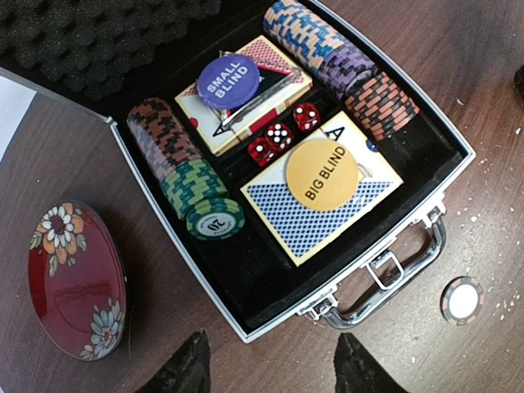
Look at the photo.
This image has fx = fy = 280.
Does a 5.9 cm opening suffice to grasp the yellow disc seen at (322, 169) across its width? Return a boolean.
true

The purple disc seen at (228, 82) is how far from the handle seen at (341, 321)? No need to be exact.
18 cm

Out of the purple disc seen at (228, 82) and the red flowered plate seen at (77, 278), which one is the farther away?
the red flowered plate

